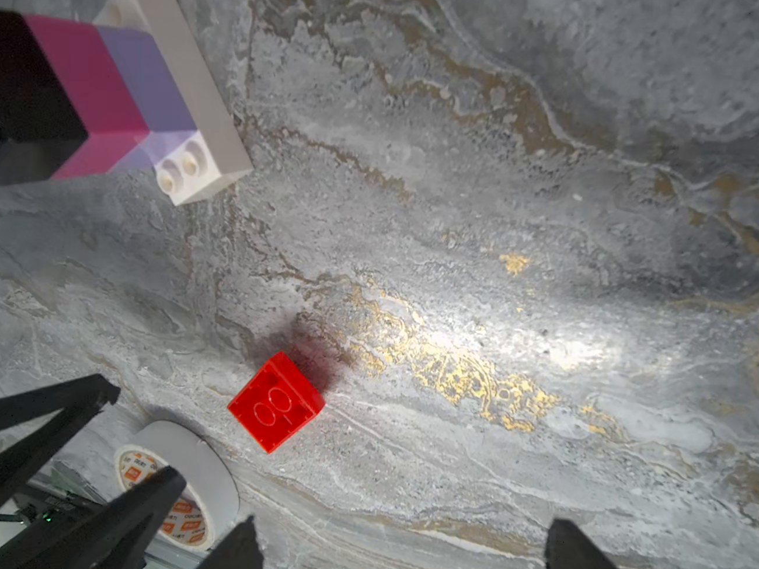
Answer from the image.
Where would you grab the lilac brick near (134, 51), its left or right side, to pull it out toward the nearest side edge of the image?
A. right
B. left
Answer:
B.
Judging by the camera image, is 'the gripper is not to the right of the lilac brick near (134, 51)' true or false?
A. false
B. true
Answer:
A.
